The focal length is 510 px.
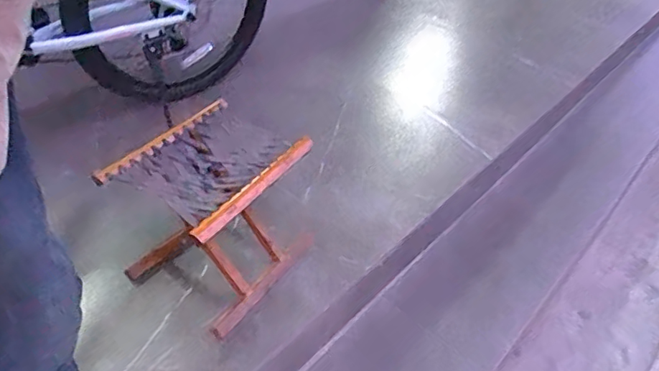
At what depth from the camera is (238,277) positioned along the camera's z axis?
1014 mm

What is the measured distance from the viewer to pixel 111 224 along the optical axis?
4.196 ft

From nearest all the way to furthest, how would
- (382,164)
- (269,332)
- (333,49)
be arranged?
(269,332) → (382,164) → (333,49)

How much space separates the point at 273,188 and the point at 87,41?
0.59m

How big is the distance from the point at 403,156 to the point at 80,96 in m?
0.88

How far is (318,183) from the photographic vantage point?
132.8cm

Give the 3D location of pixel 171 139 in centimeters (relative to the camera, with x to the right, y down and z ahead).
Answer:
(-29.9, -8.7, 96.7)

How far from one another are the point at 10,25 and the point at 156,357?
26.28 inches

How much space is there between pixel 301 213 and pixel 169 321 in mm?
410

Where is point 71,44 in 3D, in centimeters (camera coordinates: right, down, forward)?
(-62.6, -34.2, 123.6)

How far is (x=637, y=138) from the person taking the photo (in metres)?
1.46

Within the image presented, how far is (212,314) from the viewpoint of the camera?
966 millimetres

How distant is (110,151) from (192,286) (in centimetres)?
51.1

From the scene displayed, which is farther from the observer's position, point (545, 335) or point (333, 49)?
point (333, 49)

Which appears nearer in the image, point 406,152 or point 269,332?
point 269,332

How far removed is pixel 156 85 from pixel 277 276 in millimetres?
681

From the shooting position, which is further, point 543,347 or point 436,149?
point 436,149

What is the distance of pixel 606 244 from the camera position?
1.50 meters

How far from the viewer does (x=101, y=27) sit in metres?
1.25

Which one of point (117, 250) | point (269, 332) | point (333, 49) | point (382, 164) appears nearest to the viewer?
point (269, 332)

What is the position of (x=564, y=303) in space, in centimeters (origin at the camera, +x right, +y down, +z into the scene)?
(64.7, 32.5, 140.2)

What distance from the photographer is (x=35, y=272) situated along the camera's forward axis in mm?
492

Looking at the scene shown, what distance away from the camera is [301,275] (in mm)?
1065
